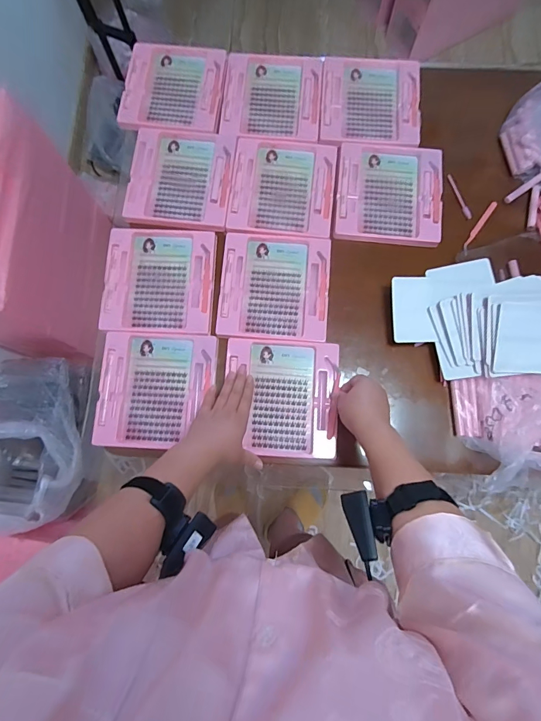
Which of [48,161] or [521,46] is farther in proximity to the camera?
[521,46]

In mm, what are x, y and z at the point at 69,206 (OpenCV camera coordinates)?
(-648, -496, 1258)

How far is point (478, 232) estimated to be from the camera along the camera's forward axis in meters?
0.719

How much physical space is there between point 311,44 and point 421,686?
2.401 m

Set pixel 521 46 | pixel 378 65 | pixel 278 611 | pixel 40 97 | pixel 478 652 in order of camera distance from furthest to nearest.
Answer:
pixel 521 46
pixel 40 97
pixel 378 65
pixel 278 611
pixel 478 652

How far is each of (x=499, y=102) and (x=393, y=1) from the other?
4.827ft

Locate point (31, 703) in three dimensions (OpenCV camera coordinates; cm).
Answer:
(-11.7, 16.8, 19.1)

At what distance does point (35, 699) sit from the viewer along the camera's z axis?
19.4 cm

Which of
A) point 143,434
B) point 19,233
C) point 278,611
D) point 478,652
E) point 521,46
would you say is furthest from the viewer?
point 521,46

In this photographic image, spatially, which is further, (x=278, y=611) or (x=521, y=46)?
(x=521, y=46)

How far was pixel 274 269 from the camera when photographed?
70.8 cm

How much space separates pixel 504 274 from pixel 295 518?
982 mm

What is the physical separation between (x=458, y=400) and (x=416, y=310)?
0.541 ft

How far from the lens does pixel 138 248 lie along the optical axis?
2.353 feet

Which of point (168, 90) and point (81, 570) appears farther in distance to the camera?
point (168, 90)

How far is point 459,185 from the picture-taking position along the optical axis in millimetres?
756

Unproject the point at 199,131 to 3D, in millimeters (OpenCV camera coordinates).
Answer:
(-138, -449, 765)

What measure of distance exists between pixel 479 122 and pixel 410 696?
3.056 feet

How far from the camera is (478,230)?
72.0 centimetres

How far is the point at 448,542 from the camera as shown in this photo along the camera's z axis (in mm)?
359

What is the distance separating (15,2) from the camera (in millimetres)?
1392

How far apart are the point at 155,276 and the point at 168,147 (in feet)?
0.880

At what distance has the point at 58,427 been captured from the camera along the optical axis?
3.539 feet
